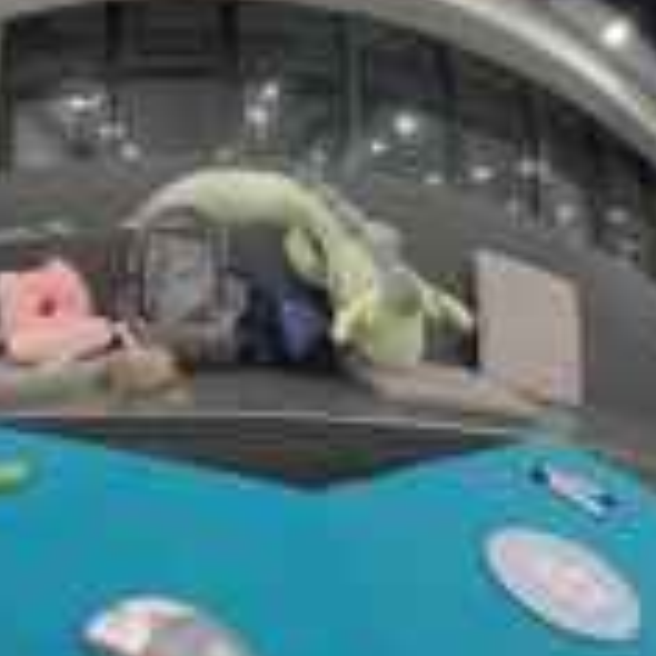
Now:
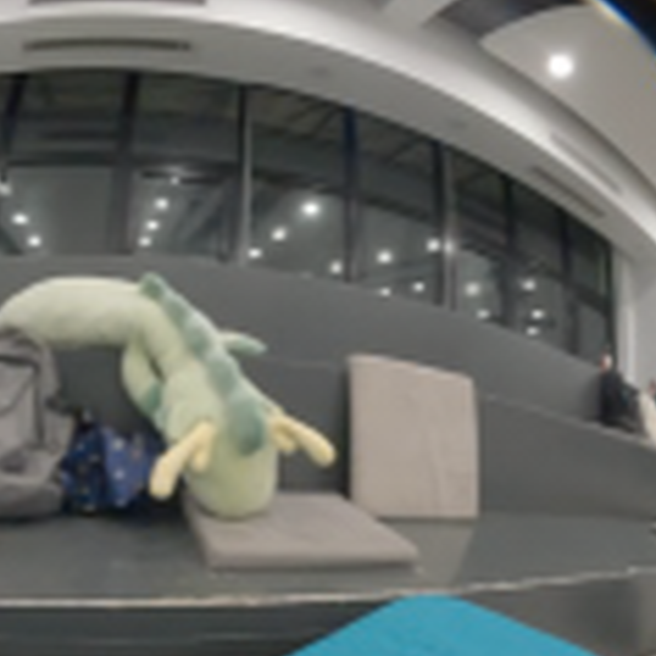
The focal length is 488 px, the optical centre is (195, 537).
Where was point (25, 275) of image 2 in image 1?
[165, 171]
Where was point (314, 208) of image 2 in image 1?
[411, 124]
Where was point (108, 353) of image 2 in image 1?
[271, 232]
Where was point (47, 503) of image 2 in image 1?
[228, 353]
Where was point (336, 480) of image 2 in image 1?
[466, 356]
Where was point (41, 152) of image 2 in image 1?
[150, 68]
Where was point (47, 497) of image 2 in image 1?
[228, 347]
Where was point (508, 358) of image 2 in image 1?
[602, 276]
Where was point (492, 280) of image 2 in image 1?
[583, 207]
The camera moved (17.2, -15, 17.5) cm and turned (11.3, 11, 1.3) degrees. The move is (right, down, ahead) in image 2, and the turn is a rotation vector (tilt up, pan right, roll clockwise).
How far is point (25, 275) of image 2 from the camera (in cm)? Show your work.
In image 1: (165, 171)
Lens distortion: too large to triangulate
Depth by eye ≈ 151.3 cm
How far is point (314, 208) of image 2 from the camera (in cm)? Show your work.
In image 1: (411, 124)
Lens distortion: too large to triangulate
Depth by eye ≈ 235.9 cm
